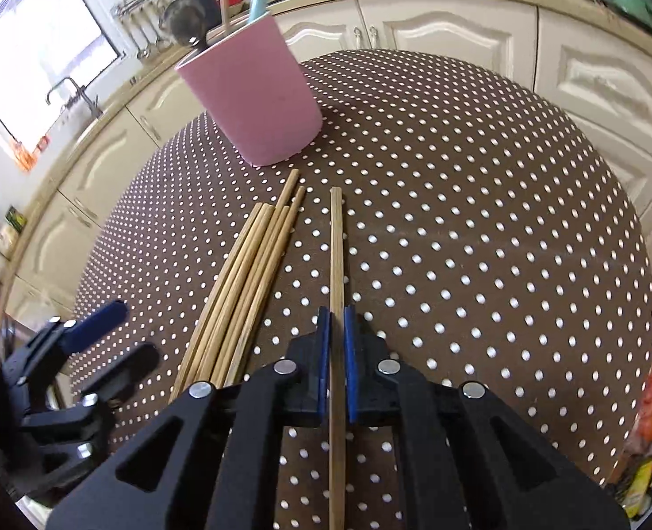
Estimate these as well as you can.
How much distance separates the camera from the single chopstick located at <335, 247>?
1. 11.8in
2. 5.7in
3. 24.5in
2. 5.7in

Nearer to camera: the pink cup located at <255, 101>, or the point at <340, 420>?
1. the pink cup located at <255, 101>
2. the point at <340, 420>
2. the point at <340, 420>

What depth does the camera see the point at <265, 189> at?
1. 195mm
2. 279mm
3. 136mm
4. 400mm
1. 195mm

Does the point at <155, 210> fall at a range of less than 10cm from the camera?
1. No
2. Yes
1. No

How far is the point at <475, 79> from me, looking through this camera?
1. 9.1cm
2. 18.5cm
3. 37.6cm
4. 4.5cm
2. 18.5cm

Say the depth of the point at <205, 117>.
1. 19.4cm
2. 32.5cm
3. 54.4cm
2. 32.5cm

